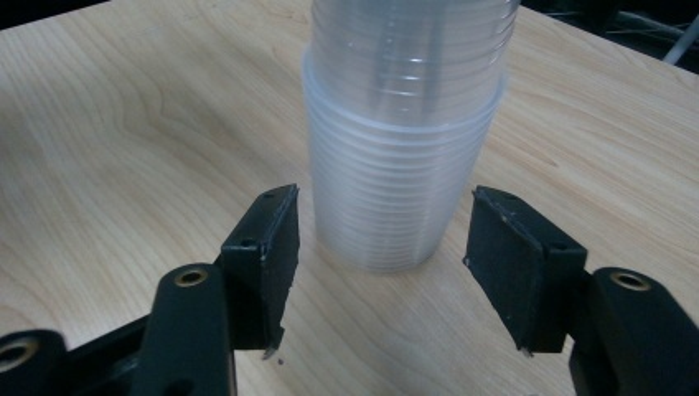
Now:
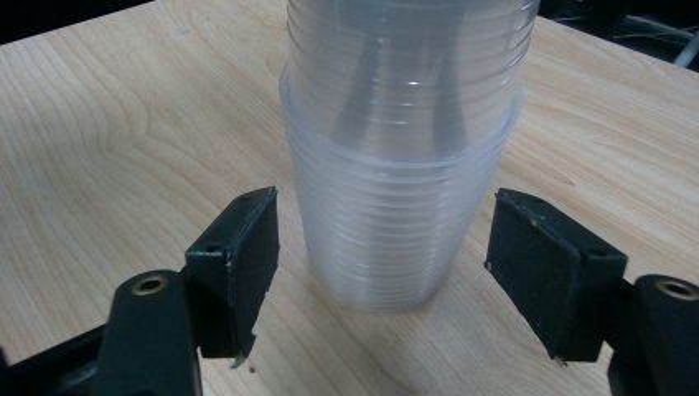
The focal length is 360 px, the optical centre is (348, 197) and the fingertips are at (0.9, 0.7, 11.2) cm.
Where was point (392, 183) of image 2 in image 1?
[396, 146]
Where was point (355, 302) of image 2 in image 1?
[358, 263]
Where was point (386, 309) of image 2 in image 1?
[386, 269]
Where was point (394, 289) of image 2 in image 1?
[393, 250]
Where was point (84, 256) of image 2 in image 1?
[110, 222]
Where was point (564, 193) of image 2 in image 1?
[547, 173]
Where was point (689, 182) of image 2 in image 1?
[660, 165]
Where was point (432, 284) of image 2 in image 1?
[427, 247]
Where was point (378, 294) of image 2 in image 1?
[379, 255]
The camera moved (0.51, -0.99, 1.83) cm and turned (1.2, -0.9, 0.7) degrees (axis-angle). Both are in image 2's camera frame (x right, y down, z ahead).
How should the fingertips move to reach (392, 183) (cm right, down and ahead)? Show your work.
Match in image 1: (396, 146)
Lens distortion: small
Without the rotation = (396, 146) rotated by (-1.2, 0.9, -0.7) degrees = (401, 153)
Parallax in y = 153 − 183 = -30 px
Pixels from centre = 153 − 197 = -44 px
Depth = (focal length × move down − pixels from centre × move ahead) / parallax = (360 × (-0.99) − (-44) × 1.83) / (-30) = (-356.4 − (-80.52)) / (-30) = -275.88 / (-30) = 9.2 cm
Right of the camera = (x − centre x) × depth / focal length = (392 − 348) × 9.2 / 360 = 1.1 cm
Down from the camera = (y − centre y) × depth / focal length = (183 − 197) × 9.2 / 360 = -0.4 cm
Offset = (right, down, depth) − fingertips = (1.1, -0.4, 9.2) − (0.9, 0.7, 11.2) = (0.2, -1.1, -2.0) cm
Between the fingers? maybe
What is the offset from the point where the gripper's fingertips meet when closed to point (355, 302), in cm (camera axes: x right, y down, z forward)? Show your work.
Match in image 1: (358, 263)
Lens distortion: small
Without the rotation = (358, 263) rotated by (-1.2, 0.9, -0.7) degrees = (365, 271)
Parallax in y = 271 − 302 = -31 px
Pixels from centre = 271 − 197 = 74 px
Depth = (focal length × move down − pixels from centre × move ahead) / parallax = (360 × (-0.99) − 74 × 1.83) / (-31) = (-356.4 − 135.42) / (-31) = -491.82 / (-31) = 15.9 cm
Right of the camera = (x − centre x) × depth / focal length = (355 − 348) × 15.9 / 360 = 0.3 cm
Down from the camera = (y − centre y) × depth / focal length = (302 − 197) × 15.9 / 360 = 4.6 cm
Offset = (right, down, depth) − fingertips = (0.3, 4.6, 15.9) − (0.9, 0.7, 11.2) = (-0.6, 3.9, 4.7) cm
Between the fingers? no
